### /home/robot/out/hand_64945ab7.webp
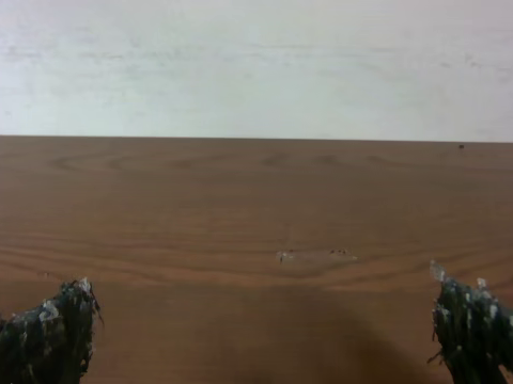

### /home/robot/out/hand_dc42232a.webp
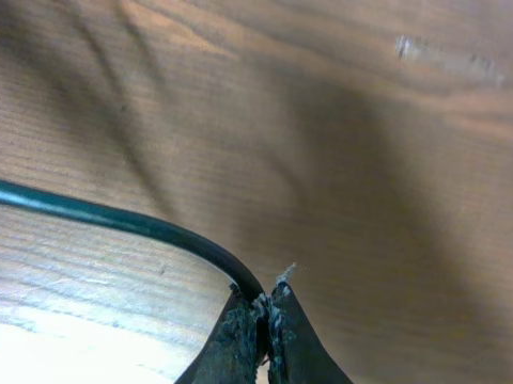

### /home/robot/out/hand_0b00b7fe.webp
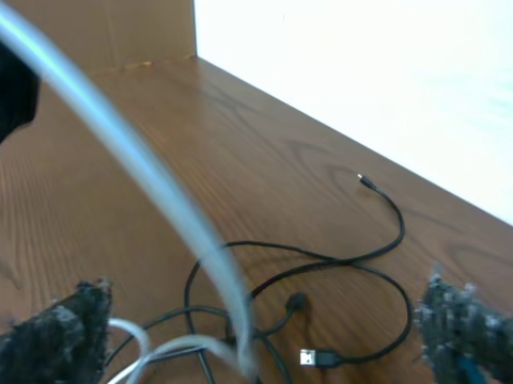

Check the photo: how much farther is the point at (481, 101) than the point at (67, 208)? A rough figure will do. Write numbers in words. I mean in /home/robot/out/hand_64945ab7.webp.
Fourteen centimetres
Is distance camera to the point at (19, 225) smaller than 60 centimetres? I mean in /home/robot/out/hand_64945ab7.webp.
Yes
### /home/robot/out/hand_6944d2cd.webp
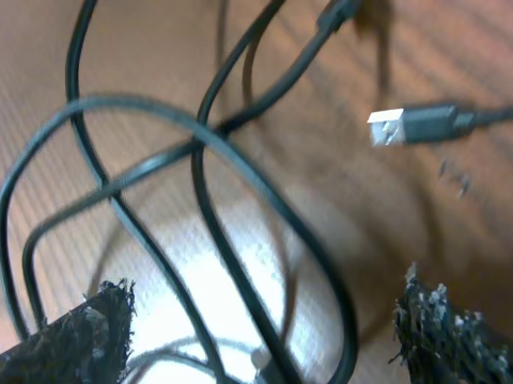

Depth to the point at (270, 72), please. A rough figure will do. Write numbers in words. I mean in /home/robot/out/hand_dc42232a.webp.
Twenty-one centimetres
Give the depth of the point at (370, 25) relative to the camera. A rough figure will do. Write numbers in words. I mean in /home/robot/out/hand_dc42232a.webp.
Twenty-three centimetres
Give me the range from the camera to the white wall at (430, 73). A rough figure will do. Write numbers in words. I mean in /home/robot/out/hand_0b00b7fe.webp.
Forty-seven centimetres
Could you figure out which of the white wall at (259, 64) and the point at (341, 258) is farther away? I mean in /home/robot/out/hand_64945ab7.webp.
The white wall at (259, 64)
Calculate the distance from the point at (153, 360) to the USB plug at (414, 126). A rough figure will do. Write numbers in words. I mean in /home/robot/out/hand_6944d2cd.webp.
Sixteen centimetres
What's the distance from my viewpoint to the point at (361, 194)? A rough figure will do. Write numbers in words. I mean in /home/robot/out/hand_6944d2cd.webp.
Fourteen centimetres
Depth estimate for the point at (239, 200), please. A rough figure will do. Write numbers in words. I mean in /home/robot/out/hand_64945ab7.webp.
Forty-five centimetres
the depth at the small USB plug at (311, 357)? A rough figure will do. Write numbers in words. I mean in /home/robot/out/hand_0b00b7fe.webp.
Thirty-one centimetres
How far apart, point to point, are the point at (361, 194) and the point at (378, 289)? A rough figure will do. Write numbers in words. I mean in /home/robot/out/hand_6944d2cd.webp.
Four centimetres
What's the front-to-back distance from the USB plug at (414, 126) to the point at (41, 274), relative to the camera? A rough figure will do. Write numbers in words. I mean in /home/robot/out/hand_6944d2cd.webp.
Seven centimetres
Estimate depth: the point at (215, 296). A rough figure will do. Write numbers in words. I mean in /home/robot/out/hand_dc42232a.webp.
Eighteen centimetres
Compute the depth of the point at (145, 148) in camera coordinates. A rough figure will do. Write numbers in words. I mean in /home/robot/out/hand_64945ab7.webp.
Fifty-eight centimetres
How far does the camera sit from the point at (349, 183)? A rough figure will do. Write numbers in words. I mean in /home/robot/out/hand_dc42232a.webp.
Twenty-one centimetres
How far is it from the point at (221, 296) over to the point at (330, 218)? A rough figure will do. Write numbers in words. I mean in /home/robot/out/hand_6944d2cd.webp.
Six centimetres
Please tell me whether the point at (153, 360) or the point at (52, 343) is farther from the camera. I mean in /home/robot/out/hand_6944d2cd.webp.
The point at (153, 360)
